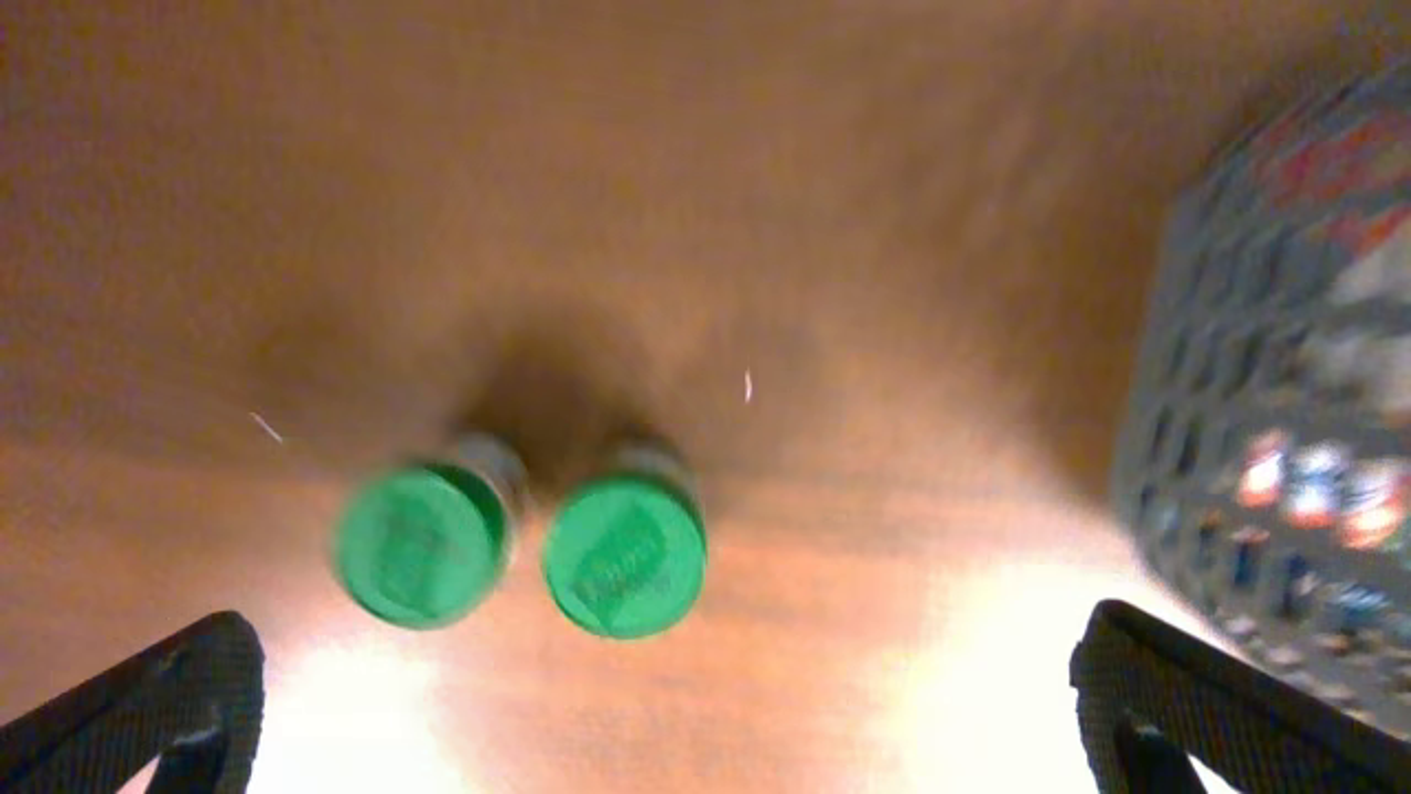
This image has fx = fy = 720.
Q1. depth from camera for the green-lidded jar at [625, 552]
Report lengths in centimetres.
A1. ~29.4 cm

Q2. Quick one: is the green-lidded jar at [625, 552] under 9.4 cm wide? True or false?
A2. True

